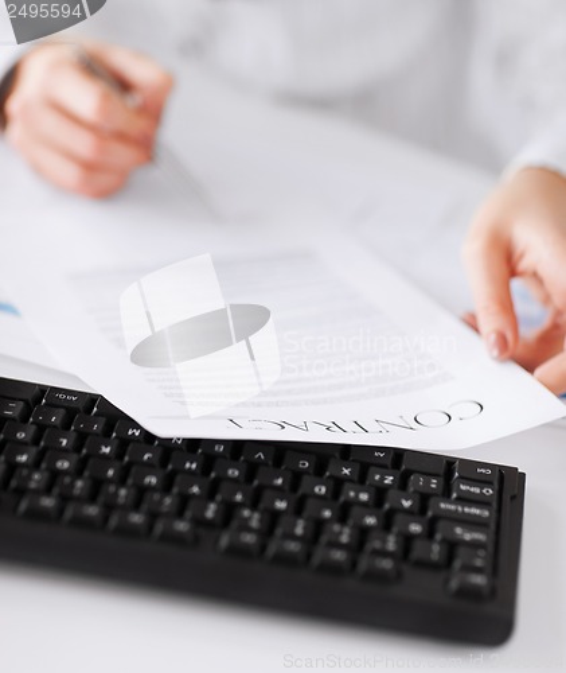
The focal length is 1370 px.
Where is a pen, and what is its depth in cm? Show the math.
Location: (160, 148)
Edges: (81, 47), (218, 221)
Size in the image = sqrt((218 - 81)**2 + (221 - 47)**2) = 221 px
Real size ~ 12.5 cm
Distance from the camera = focal length * real size / size in the image = 1370 * 12.5 / 221 = 77.5 cm
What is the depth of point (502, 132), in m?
0.940
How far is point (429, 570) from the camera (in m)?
0.489
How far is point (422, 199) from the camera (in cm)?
78.2
